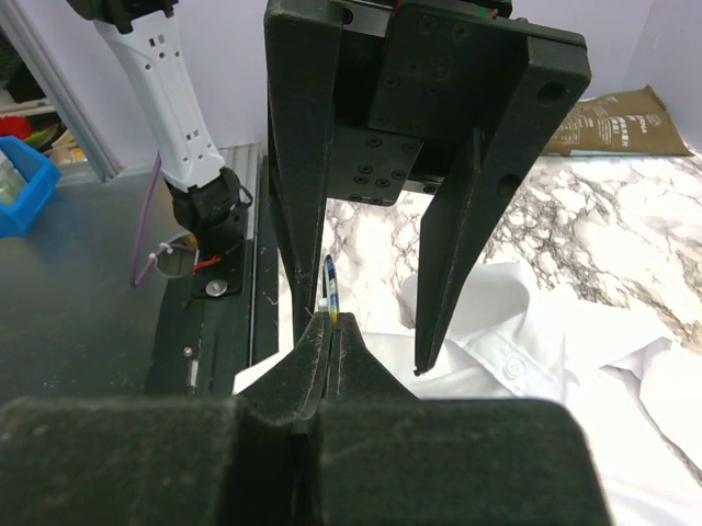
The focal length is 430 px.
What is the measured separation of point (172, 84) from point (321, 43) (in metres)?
0.40

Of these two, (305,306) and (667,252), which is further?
(667,252)

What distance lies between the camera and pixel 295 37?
0.377 feet

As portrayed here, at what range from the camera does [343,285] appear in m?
0.59

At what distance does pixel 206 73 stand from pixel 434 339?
2.468ft

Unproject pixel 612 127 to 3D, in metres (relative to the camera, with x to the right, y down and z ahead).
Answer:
(0.428, -0.228, 0.706)

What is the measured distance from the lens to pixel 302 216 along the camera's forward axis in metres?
0.15

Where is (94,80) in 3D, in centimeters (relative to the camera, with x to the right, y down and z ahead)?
(-44.5, -31.8, 73.1)

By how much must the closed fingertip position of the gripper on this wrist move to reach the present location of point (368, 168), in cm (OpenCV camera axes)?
(1.2, -6.2, 3.7)

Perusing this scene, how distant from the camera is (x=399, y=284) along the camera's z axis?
1.903 feet

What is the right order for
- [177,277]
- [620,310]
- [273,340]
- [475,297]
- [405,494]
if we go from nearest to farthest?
1. [405,494]
2. [475,297]
3. [620,310]
4. [273,340]
5. [177,277]

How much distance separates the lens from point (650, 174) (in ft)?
2.22

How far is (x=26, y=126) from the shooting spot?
2079mm

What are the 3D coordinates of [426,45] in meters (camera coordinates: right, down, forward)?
(0.022, -0.067, 0.130)

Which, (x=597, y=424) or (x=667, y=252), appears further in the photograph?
(x=667, y=252)

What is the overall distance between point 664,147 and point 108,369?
2.938 ft

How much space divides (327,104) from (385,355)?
0.862ft

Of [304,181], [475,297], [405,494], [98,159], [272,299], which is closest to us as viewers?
[405,494]

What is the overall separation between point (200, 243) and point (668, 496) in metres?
0.60

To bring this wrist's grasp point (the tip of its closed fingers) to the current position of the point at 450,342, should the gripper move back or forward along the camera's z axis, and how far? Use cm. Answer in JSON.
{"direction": "forward", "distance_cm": 19.5}

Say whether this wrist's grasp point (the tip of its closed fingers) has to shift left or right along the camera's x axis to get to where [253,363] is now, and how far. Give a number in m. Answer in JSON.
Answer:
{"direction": "left", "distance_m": 0.115}

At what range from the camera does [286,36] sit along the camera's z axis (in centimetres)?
11.5

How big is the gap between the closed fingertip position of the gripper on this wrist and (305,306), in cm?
1.7

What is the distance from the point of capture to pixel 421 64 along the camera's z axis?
13.7 cm

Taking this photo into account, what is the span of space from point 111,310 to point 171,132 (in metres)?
0.28

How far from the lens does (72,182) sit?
83.5cm

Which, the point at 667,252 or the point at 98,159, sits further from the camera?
the point at 98,159
